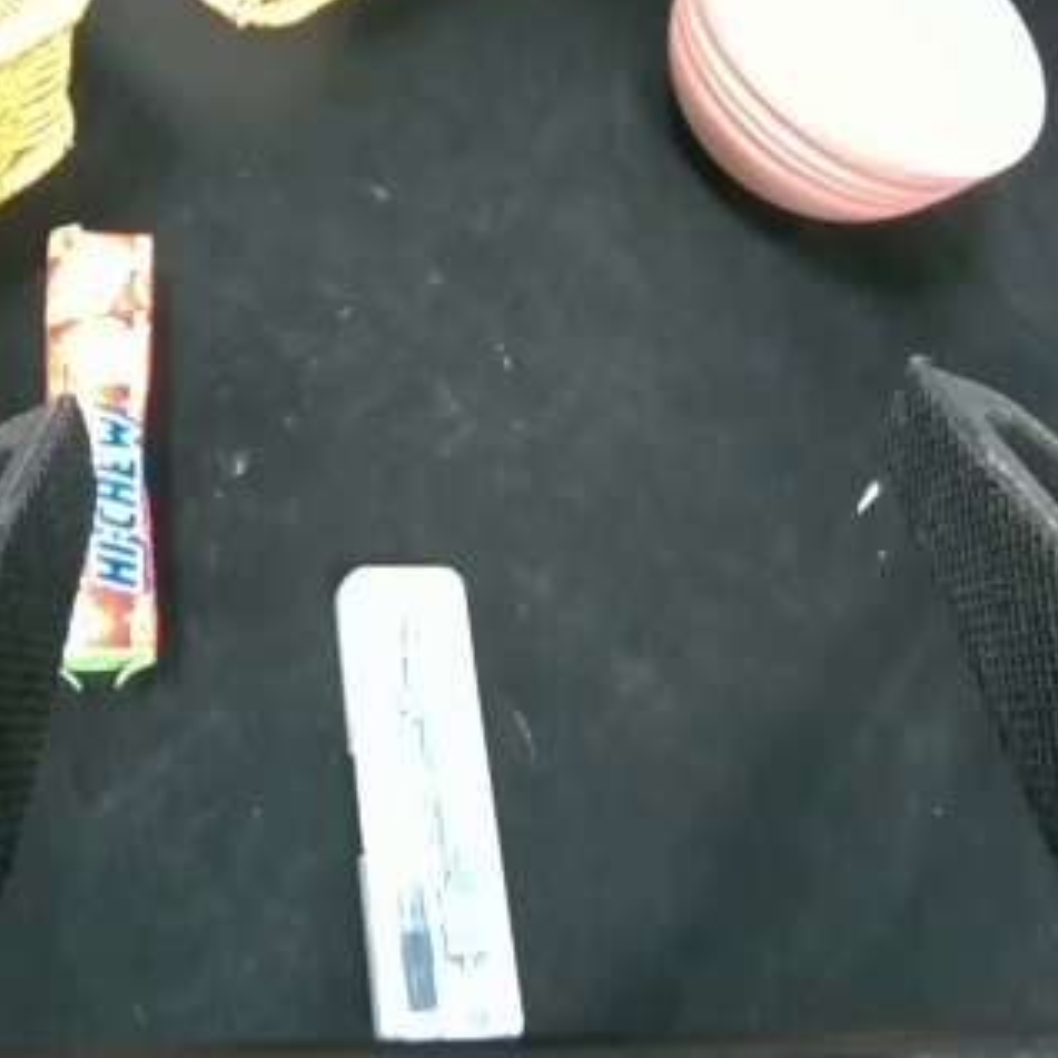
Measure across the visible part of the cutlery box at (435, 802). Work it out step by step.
Actual size ≈ 3.6 cm
Edge pixels: (359, 810), (492, 797)
Size in the image = √((492 − 359)² + (810 − 797)²) = 134 px
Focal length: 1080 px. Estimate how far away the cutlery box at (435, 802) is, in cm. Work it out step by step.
Distance = focal length × actual size ÷ size in the image = 1080 × 3.6 ÷ 134 = 29.0 cm
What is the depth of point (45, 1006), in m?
0.243
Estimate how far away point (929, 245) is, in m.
0.457
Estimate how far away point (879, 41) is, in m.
0.444
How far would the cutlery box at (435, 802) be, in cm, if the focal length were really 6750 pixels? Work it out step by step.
Distance = focal length × actual size ÷ size in the image = 6750 × 3.6 ÷ 134 = 181.3 cm
